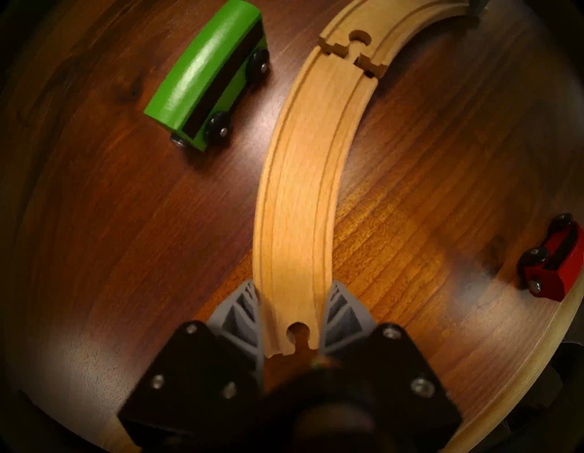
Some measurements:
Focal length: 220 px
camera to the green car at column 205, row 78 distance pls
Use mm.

88 mm.

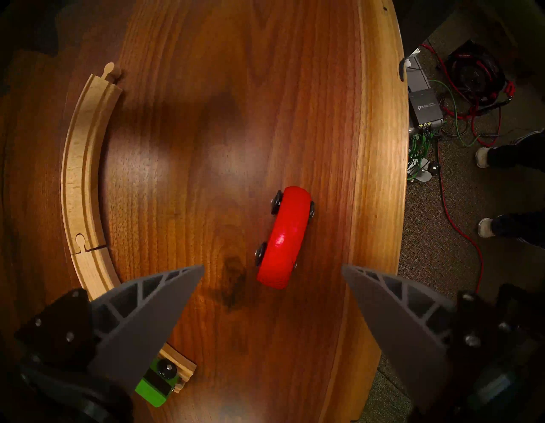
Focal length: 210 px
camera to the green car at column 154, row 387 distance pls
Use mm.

138 mm.

